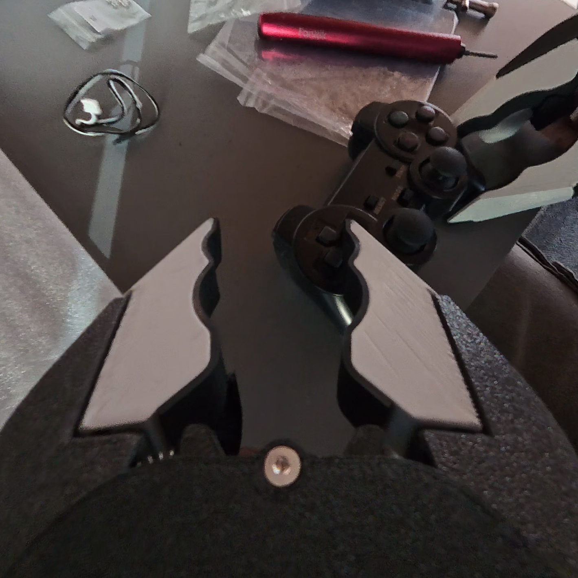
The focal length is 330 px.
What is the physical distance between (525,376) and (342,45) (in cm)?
35.9

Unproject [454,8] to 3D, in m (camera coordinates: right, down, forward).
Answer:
(0.157, -0.268, 0.283)

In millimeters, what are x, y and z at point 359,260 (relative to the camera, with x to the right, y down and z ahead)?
(23, -11, 107)

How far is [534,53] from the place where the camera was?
0.595 feet

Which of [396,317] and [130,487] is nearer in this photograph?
[130,487]

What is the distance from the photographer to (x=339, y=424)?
0.587ft

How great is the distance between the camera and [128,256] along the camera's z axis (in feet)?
0.614

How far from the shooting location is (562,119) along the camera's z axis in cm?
21.6

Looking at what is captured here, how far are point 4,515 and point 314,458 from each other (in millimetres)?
47

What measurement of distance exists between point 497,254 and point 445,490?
0.208 metres

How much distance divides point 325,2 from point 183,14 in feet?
0.401

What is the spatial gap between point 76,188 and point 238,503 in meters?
0.210

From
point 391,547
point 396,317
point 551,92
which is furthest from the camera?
point 551,92

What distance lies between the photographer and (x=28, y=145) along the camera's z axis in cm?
19.7

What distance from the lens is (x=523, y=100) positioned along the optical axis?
189mm

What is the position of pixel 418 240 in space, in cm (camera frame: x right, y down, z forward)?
(5.9, -2.4, 14.9)

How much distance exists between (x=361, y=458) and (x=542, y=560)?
2.4cm

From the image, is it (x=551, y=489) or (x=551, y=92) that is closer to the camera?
(x=551, y=489)

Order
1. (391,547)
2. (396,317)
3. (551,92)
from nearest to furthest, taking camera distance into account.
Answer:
(391,547), (396,317), (551,92)

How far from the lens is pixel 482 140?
0.771 ft

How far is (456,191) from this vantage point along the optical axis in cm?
16.6

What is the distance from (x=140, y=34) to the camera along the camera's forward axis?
0.758ft

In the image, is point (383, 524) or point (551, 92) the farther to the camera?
point (551, 92)
